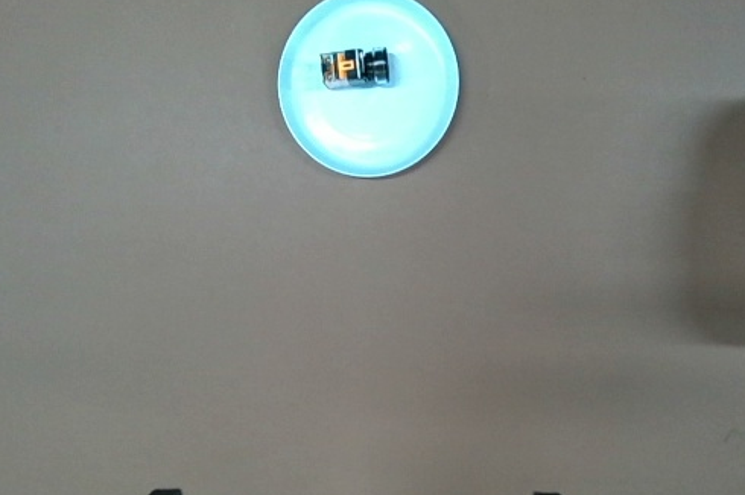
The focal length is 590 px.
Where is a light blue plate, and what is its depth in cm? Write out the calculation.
Position in the image: (364, 132)
Endpoints: (278, 82), (458, 82)
Size in pixels = 458 - 278 = 180 px
Physical size ≈ 18.5 cm
Distance from the camera = focal length * physical size / size in pixels = 590 * 18.5 / 180 = 60.6 cm
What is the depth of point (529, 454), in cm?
67.1
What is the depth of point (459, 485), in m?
0.683
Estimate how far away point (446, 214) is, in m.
0.633
